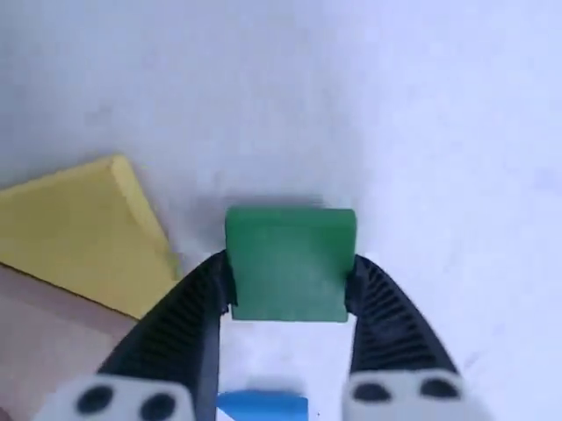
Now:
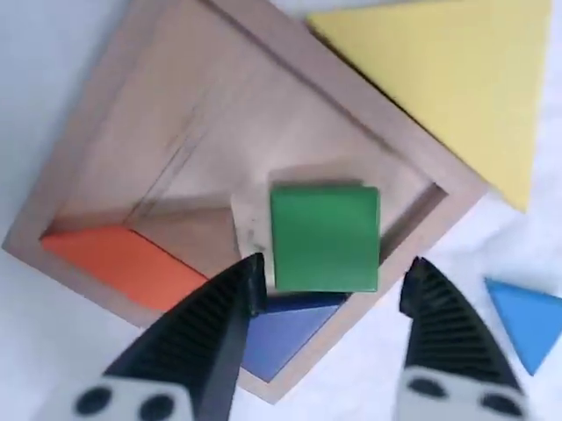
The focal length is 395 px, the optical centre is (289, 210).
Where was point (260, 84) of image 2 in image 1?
out of view
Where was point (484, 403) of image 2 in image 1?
on the gripper
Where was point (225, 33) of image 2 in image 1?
out of view
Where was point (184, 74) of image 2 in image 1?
out of view
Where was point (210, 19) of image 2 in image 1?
out of view
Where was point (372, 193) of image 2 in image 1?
moved
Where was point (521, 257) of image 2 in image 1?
[244, 369]
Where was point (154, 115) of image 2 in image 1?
out of view
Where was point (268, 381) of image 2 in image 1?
out of view
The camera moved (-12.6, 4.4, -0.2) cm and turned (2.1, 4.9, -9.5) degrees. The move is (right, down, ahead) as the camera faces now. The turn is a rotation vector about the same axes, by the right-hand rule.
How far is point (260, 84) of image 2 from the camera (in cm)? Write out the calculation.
Same point in image 1: out of view, so can't triangulate
Estimated depth ≈ 12.3 cm
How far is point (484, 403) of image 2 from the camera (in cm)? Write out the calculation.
Same point in image 1: it moves with the camera, so can't triangulate
Estimated depth ≈ 7.2 cm
